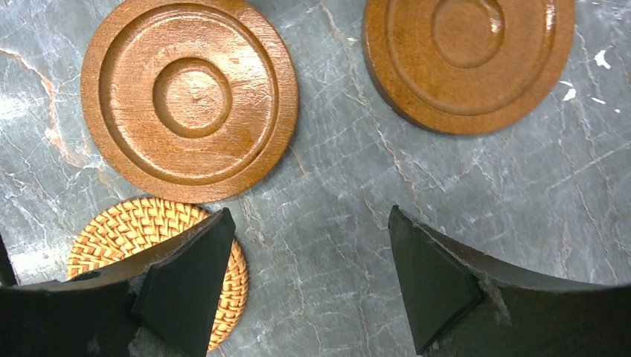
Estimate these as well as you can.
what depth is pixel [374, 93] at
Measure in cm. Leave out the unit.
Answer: 17.7
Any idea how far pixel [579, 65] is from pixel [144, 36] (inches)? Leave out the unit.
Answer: 9.3
